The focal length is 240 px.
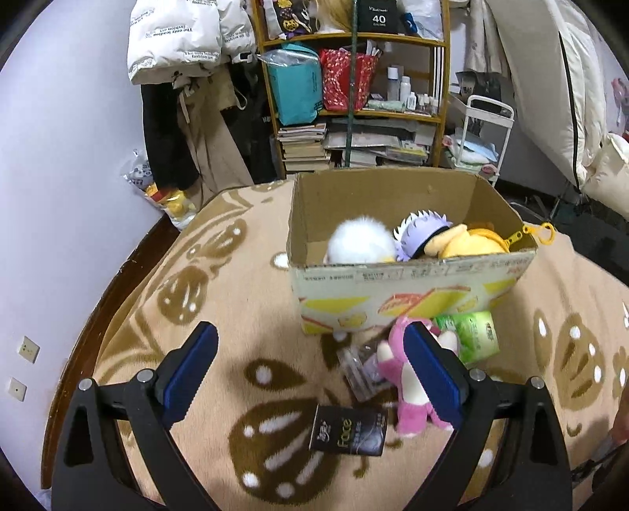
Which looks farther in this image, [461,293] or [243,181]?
[243,181]

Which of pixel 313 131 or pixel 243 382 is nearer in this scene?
pixel 243 382

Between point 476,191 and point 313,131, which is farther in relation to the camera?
point 313,131

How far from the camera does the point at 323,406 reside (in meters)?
0.183

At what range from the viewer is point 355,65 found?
639mm

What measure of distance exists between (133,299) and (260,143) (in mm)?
869

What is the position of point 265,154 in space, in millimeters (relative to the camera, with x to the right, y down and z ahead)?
(-204, -461, 1017)

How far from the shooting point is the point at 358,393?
0.204 meters

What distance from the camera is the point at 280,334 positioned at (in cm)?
25.1

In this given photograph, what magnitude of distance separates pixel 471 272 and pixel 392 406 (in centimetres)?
14.4

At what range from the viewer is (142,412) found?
0.047 metres

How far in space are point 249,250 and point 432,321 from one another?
258mm

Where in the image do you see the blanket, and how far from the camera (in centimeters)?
(244, 283), 30.5 centimeters

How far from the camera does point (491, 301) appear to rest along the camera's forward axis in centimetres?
21.4

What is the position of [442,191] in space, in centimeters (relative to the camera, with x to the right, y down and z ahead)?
(17.0, -8.5, 27.5)

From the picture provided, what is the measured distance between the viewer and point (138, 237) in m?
0.949

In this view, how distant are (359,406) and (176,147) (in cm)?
95.9

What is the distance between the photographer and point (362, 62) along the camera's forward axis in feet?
2.078
